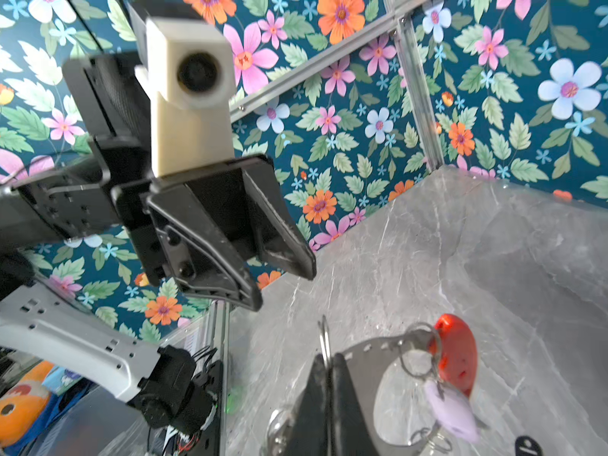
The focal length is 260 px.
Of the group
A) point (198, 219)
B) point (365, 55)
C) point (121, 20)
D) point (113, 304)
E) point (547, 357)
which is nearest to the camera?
point (198, 219)

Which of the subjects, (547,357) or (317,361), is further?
(547,357)

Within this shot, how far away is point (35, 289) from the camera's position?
35.5cm

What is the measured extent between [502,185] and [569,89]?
212 millimetres

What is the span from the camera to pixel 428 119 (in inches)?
27.22

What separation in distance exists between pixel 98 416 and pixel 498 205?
3.281 feet

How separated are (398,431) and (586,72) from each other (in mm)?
546

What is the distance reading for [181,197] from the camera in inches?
5.85

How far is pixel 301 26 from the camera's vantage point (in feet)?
1.89

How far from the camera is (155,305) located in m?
0.74

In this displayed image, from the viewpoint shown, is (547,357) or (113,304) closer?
(547,357)

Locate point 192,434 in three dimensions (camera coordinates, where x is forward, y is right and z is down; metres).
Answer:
(0.458, -0.184, 0.323)

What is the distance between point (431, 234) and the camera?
1.760ft

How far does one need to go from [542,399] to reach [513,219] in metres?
0.30

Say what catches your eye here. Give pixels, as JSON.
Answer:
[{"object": "lilac key", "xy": [453, 410]}]

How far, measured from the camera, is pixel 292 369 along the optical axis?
471mm

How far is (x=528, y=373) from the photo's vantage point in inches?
11.35

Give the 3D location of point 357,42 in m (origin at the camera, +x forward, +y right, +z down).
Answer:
(0.589, 0.130, -0.418)
